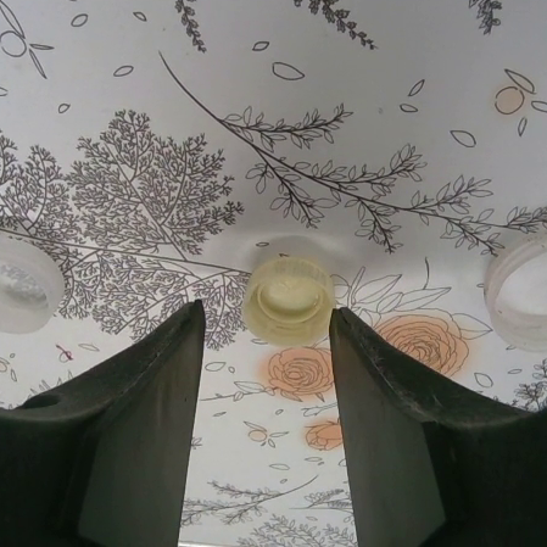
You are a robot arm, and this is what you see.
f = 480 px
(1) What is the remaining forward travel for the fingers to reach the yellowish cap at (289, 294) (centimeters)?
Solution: 0.9
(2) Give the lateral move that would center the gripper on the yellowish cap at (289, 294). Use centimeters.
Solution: right 0.7
